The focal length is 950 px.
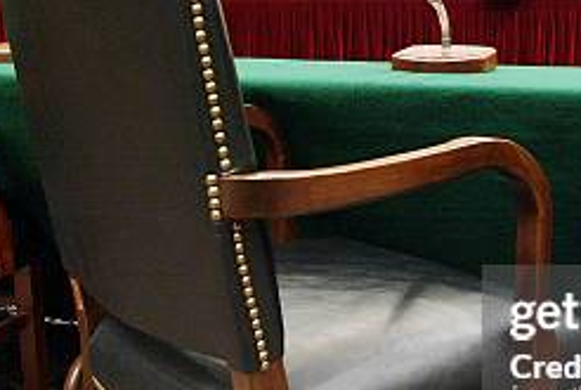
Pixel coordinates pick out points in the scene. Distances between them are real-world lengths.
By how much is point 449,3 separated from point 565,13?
0.36 meters

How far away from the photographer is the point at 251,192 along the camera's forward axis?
87 centimetres

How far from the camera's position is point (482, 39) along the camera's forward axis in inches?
118

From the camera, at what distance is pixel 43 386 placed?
195 cm

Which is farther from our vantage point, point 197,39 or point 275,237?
point 275,237

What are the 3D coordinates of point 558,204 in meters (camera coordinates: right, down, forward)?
(0.42, 0.01, 1.47)

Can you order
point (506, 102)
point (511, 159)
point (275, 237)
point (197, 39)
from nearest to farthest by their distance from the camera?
point (197, 39)
point (511, 159)
point (506, 102)
point (275, 237)

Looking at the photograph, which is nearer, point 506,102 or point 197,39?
point 197,39

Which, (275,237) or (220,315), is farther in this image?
(275,237)

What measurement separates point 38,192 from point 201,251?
3.66 feet

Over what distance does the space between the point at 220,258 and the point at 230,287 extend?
29 millimetres

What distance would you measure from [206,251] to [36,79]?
329 mm

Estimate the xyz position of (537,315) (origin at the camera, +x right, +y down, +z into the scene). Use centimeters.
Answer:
(30, 15, 113)

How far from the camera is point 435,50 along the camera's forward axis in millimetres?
1652

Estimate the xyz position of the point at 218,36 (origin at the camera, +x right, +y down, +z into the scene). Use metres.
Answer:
(-0.06, -0.14, 0.86)

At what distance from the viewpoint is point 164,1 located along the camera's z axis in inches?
33.8

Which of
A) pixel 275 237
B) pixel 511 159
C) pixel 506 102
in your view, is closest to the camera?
pixel 511 159

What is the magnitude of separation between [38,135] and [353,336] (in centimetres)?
44

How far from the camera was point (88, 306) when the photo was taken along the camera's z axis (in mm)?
1308

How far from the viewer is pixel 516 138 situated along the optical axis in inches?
52.9

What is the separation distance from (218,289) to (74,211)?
28 cm

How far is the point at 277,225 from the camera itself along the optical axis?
170 cm

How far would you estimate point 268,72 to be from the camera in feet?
5.38
